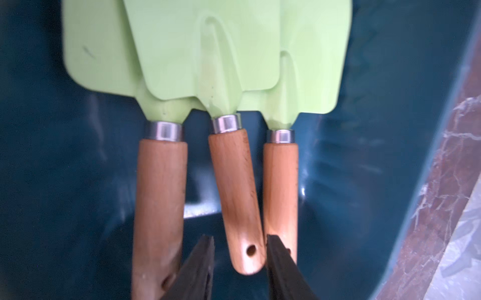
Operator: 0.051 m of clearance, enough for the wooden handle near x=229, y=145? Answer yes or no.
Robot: yes
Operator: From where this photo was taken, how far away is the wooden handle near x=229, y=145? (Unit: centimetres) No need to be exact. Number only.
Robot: 9
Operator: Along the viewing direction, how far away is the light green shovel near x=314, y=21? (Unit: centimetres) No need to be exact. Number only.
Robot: 10
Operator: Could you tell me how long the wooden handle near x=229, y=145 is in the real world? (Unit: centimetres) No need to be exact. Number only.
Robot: 8
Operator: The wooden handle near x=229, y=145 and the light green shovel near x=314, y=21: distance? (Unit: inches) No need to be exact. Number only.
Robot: 3
